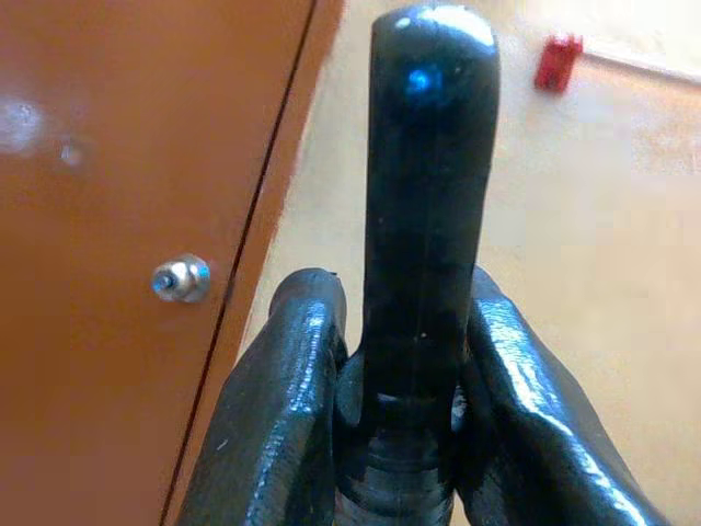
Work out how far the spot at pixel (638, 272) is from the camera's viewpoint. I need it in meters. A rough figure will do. The depth is 0.51 meters.
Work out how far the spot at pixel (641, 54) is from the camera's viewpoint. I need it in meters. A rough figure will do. The depth is 0.51 meters.
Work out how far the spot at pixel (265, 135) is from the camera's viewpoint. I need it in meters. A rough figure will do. The depth is 0.56 meters.
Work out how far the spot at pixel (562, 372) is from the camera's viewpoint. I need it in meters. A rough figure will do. The depth is 0.06 meters.
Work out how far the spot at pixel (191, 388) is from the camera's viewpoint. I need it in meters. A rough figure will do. The depth is 0.59 meters.
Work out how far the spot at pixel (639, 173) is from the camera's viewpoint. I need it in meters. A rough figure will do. The depth is 0.51 meters.
